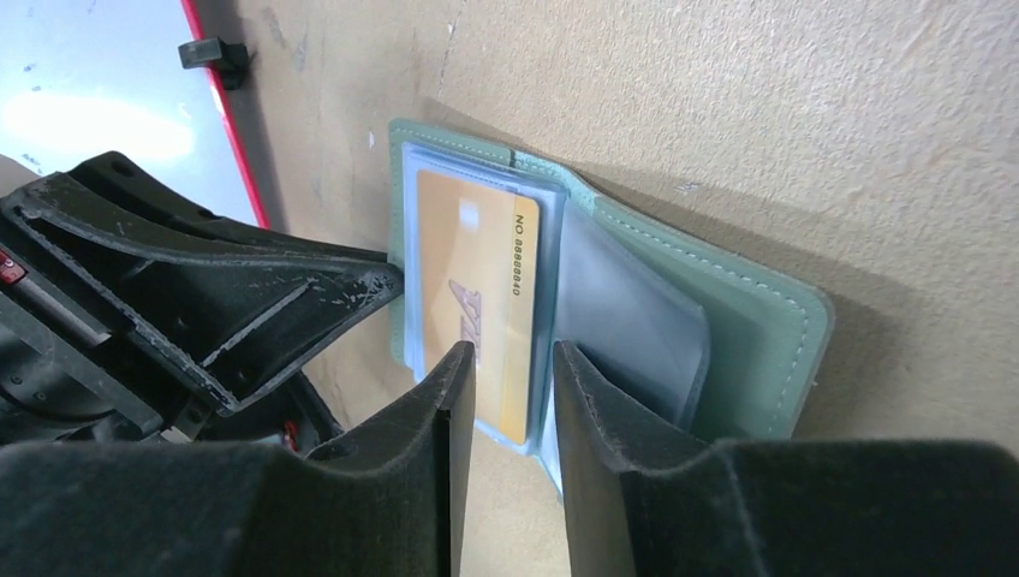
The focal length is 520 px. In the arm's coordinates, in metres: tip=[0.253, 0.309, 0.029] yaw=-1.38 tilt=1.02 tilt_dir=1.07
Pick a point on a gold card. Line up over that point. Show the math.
Gold card: at (476, 219)
Where the gripper would land: (535, 343)
Gap right in the picture ≈ -0.023 m
Gap up in the picture ≈ 0.034 m
Picture right, in the arm's axes = (cos(yaw), sin(yaw)) = (cos(-1.38), sin(-1.38)) = (0.190, -0.982)
Picture up, in the arm's axes = (-sin(yaw), cos(yaw)) = (0.982, 0.190)
Move = gap right × picture right + gap up × picture up = -0.023 × (0.190, -0.982) + 0.034 × (0.982, 0.190) = (0.029, 0.029) m
New position = tip + move = (0.253, 0.309) + (0.029, 0.029) = (0.282, 0.338) m
Length of the move = √(0.029² + 0.029²) = 0.041 m
Lined up before moving (within 0.02 m)? 0.041 ≥ 0.02, so no
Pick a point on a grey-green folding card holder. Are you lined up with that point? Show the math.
Grey-green folding card holder: at (769, 311)
Where the gripper would land: (535, 343)
Gap right in the picture ≈ 0.063 m
Gap up in the picture ≈ 0.027 m
Picture right, in the arm's axes = (cos(yaw), sin(yaw)) = (cos(-1.38), sin(-1.38)) = (0.190, -0.982)
Picture up, in the arm's axes = (-sin(yaw), cos(yaw)) = (0.982, 0.190)
Move = gap right × picture right + gap up × picture up = 0.063 × (0.190, -0.982) + 0.027 × (0.982, 0.190) = (0.038, -0.057) m
New position = tip + move = (0.253, 0.309) + (0.038, -0.057) = (0.291, 0.252) m
Length of the move = √(0.038² + (-0.057)²) = 0.069 m
Lined up (within 0.02 m)? 0.069 ≥ 0.02, so no
